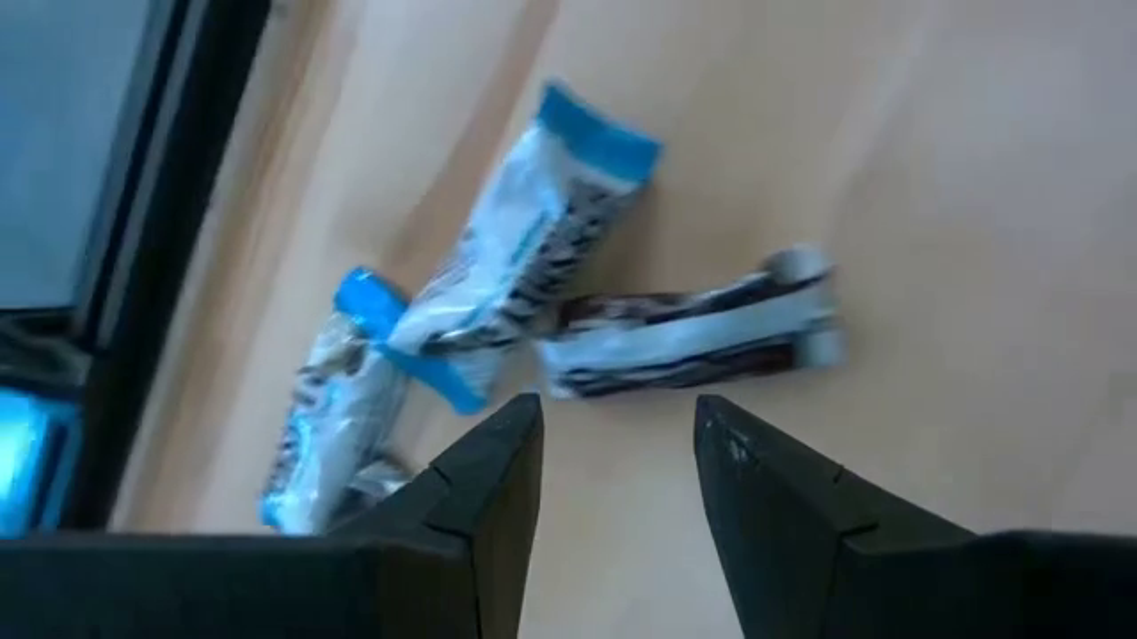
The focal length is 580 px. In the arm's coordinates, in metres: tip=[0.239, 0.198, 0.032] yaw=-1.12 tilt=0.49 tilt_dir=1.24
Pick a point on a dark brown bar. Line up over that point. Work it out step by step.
Dark brown bar: pixel (684, 336)
Going straight down, the gripper lands at: (664, 399)
Error right in the picture ≈ 0.007 m
Error up in the picture ≈ 0.017 m
Picture right, in the arm's axes = (cos(yaw), sin(yaw)) = (cos(-1.12), sin(-1.12)) = (0.436, -0.900)
Picture up, in the arm's axes = (-sin(yaw), cos(yaw)) = (0.900, 0.436)
Move = error right * picture right + error up * picture up = 0.007 * (0.436, -0.900) + 0.017 * (0.900, 0.436) = (0.018, 0.001) m
Target = tip + move = (0.239, 0.198) + (0.018, 0.001) = (0.257, 0.199) m
Length of the move = sqrt(0.018^2 + 0.001^2) = 0.018 m
Lined up already (within 0.02 m)? 0.018 < 0.02, so yes
